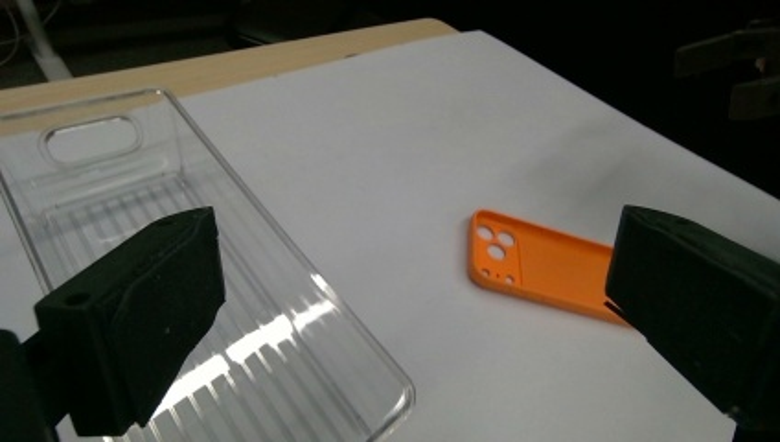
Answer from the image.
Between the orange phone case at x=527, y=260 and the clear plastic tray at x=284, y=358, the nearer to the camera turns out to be the clear plastic tray.
